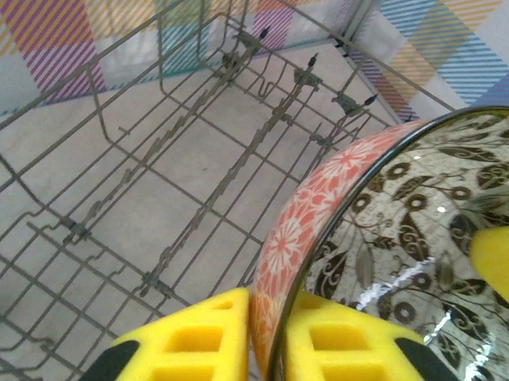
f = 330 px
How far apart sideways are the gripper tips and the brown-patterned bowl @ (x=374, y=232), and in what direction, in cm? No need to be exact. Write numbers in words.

Four centimetres right

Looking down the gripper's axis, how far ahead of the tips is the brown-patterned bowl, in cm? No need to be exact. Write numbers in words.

Four centimetres

